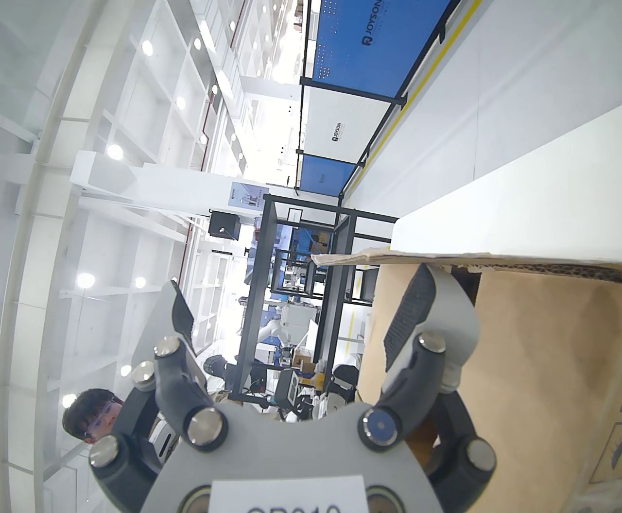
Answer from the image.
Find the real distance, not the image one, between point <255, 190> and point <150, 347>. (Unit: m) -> 4.495 meters
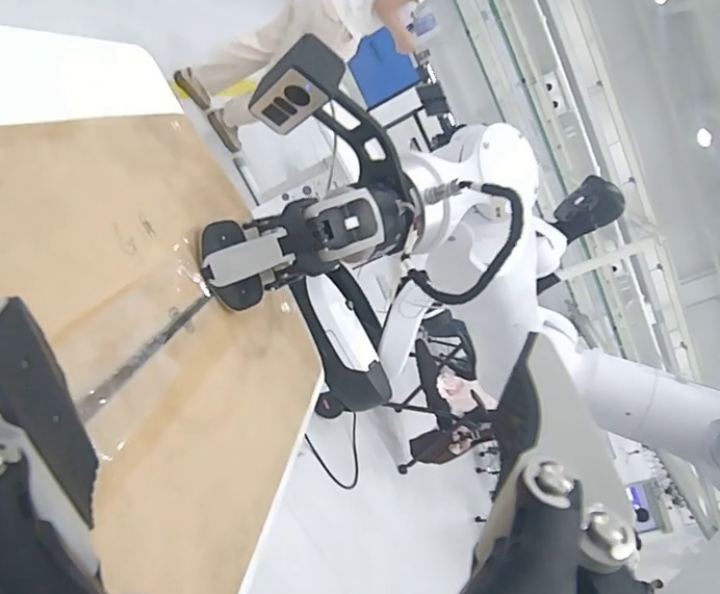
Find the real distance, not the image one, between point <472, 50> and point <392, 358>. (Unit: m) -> 4.933 meters
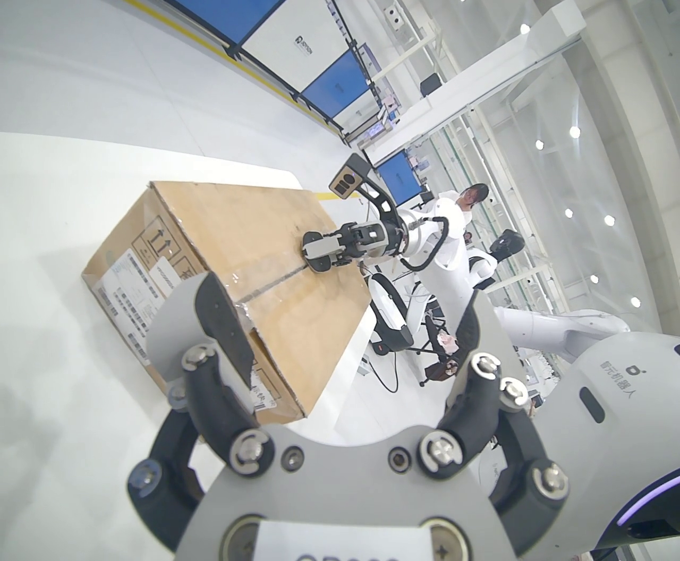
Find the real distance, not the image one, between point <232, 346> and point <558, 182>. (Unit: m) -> 7.560 meters
